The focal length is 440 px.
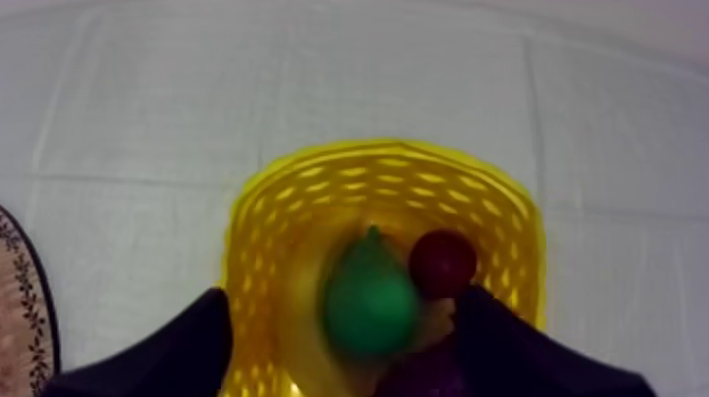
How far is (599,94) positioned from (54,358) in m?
0.549

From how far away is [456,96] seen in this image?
0.371 metres

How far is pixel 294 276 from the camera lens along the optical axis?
298mm

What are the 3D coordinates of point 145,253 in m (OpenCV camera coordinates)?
(-0.167, 0.043, 0.323)

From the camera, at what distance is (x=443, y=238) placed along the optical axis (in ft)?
0.960

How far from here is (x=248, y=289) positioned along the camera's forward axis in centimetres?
23.3

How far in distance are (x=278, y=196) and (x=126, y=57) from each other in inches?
10.00

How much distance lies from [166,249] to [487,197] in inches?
9.46

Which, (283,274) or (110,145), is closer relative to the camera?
(283,274)

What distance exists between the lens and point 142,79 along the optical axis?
364 mm

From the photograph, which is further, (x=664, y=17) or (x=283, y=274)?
(x=664, y=17)

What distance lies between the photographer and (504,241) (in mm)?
271

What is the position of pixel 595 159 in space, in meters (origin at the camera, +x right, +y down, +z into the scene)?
(0.220, -0.036, 0.361)

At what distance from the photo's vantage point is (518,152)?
359 millimetres

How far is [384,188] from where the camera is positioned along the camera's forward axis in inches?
11.29

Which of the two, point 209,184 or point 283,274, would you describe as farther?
point 209,184

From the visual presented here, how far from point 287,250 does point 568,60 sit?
0.325m
